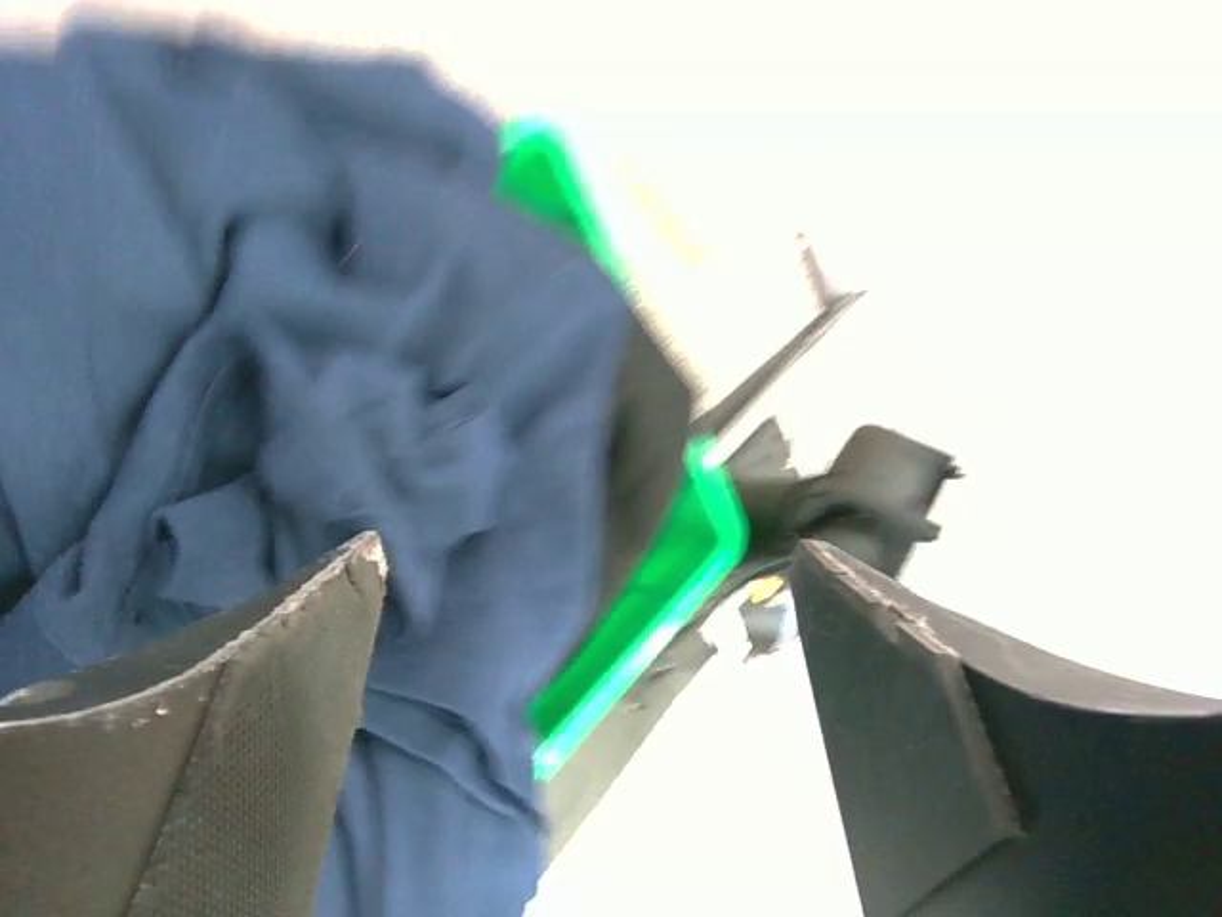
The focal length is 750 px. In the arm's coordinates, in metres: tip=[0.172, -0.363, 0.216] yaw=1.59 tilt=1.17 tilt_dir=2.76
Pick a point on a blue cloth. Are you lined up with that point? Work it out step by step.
Blue cloth: at (287, 381)
Where the gripper would land if it went straight down: (397, 556)
Offset right in the picture ~ -0.032 m
Offset up in the picture ~ 0.046 m
Picture right, in the arm's axes = (cos(yaw), sin(yaw)) = (cos(1.59), sin(1.59)) = (-0.019, 1.000)
Picture up, in the arm's axes = (-sin(yaw), cos(yaw)) = (-1.000, -0.019)
Move = offset right * picture right + offset up * picture up = -0.032 * (-0.019, 1.000) + 0.046 * (-1.000, -0.019) = (-0.045, -0.033) m
New position = tip + move = (0.172, -0.363) + (-0.045, -0.033) = (0.127, -0.396) m
Distance to move = sqrt((-0.045)**2 + (-0.033)**2) = 0.056 m
Lined up (within 0.02 m)? 0.056 >= 0.02, so no
